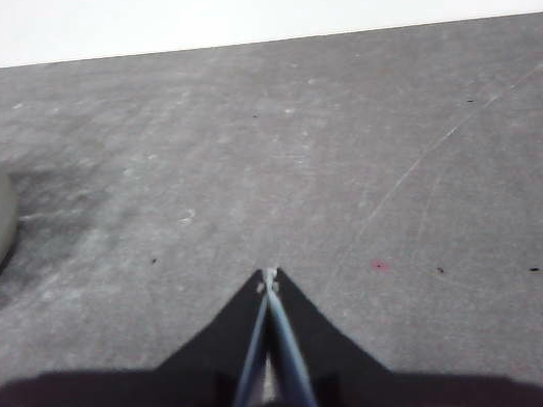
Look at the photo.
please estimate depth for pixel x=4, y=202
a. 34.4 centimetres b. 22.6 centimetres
a
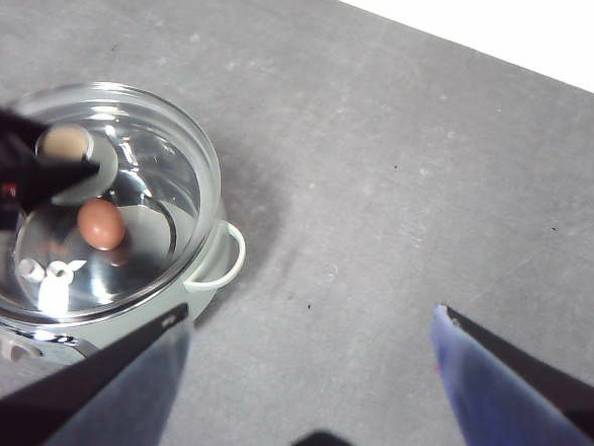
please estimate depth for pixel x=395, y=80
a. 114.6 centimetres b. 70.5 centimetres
b
